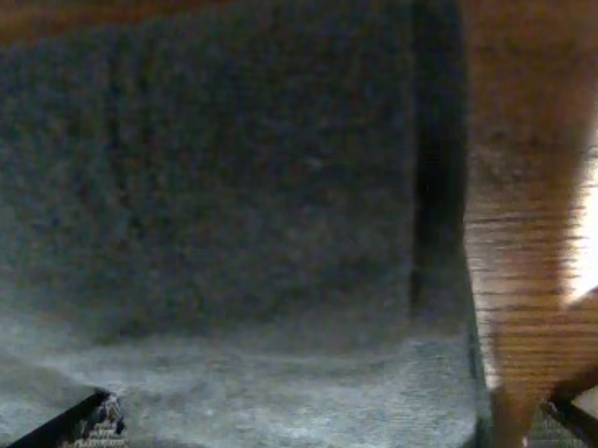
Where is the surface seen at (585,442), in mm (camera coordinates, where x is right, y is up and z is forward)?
(41, -31, 73)

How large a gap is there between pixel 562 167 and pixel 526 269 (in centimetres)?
1.7

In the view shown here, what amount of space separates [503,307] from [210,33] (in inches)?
2.26

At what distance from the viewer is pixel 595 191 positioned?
0.222 ft

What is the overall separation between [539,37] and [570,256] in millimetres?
32

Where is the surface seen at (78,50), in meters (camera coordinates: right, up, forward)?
(-0.026, 0.021, 0.065)

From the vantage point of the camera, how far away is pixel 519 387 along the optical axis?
9.0cm

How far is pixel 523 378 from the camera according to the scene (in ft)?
0.292

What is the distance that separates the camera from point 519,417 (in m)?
0.095

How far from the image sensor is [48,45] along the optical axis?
0.214 ft

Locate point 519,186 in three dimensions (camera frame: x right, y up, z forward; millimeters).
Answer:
(29, 5, 69)

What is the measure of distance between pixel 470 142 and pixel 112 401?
0.072 meters

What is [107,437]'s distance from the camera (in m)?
0.090

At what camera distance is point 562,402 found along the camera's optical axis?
86 mm

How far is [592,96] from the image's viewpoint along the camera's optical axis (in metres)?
0.061

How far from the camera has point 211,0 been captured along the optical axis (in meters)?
0.060
